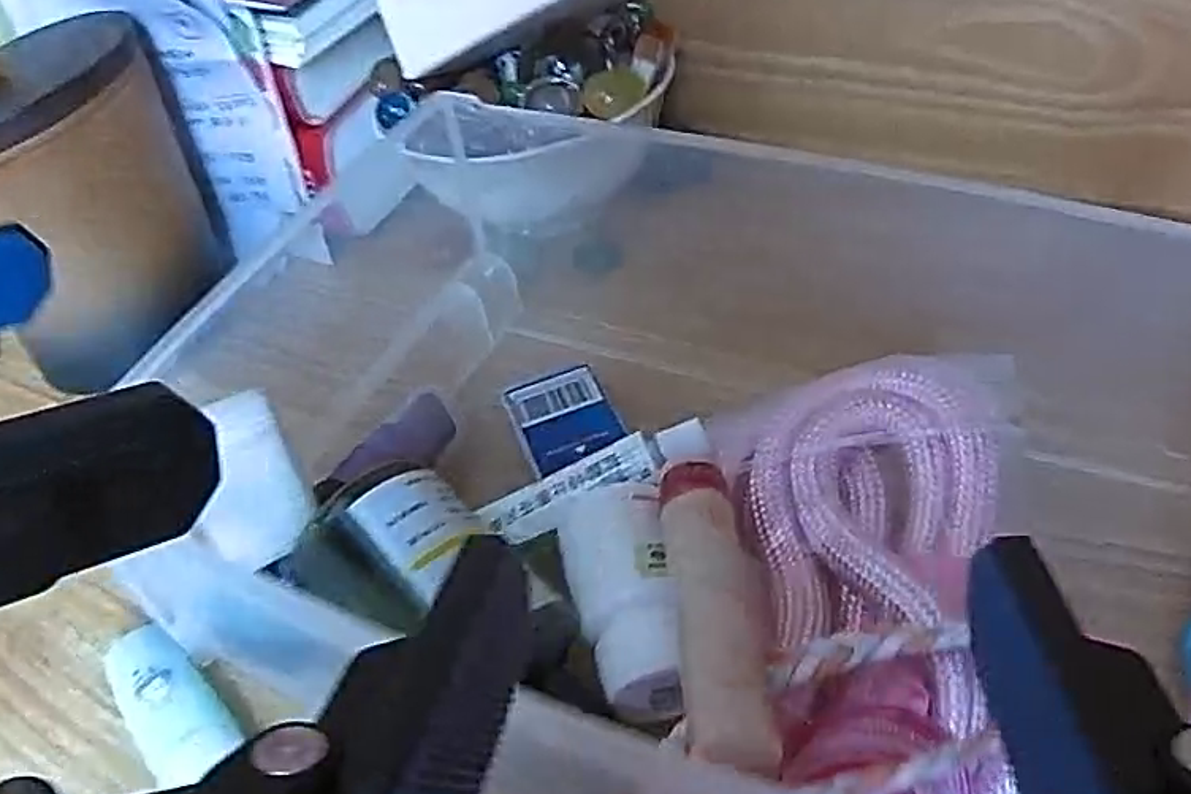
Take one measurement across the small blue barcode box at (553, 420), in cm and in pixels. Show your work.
Real span ≈ 2.7 cm
Edges: (518, 438), (606, 394)
Span in the image = sqrt((606 - 518)^2 + (438 - 394)^2) = 98 px
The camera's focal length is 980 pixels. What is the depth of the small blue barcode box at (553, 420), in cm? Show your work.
Depth = focal length * real span / span in the image = 980 * 2.7 / 98 = 27.0 cm
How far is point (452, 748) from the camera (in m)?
0.082
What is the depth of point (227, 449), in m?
0.184
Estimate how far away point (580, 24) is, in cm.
32.7
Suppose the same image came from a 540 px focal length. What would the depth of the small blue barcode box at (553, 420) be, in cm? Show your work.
Depth = focal length * real span / span in the image = 540 * 2.7 / 98 = 14.9 cm
